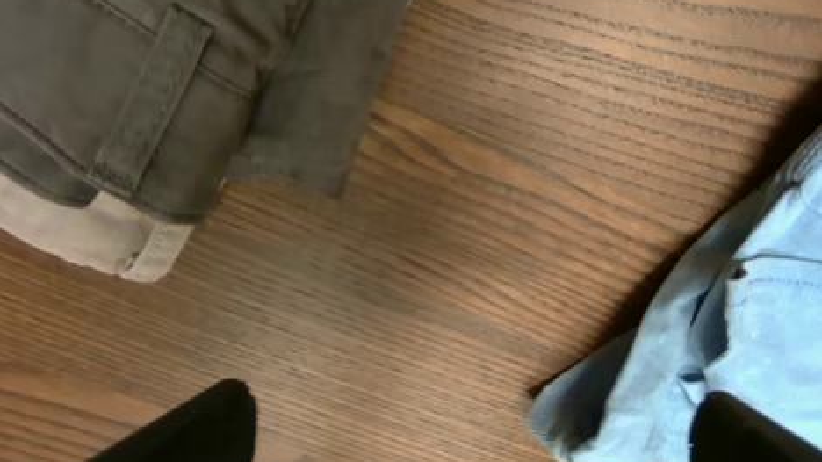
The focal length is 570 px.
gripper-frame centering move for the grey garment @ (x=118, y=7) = 8.2 centimeters to the left; 5.7 centimeters up
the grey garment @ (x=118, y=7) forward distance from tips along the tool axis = 6.7 centimeters
